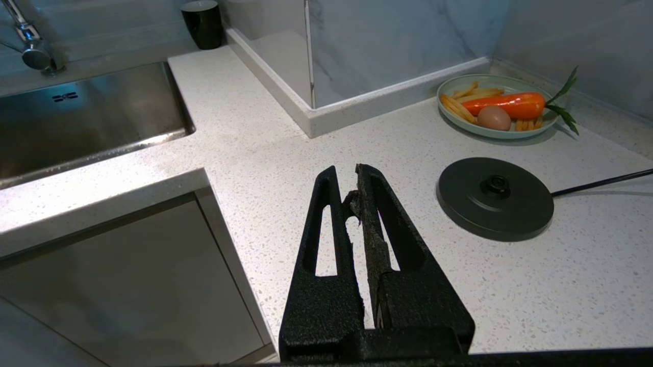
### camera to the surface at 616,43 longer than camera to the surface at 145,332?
No

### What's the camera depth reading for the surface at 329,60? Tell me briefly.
The depth is 50.0 cm.

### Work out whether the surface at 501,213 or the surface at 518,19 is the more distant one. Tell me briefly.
The surface at 518,19 sits farther back.

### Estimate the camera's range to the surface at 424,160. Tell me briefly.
Roughly 50.3 cm.

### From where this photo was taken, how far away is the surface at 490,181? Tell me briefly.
Its depth is about 42.8 cm.

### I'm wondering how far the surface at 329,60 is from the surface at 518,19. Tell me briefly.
~38.6 cm

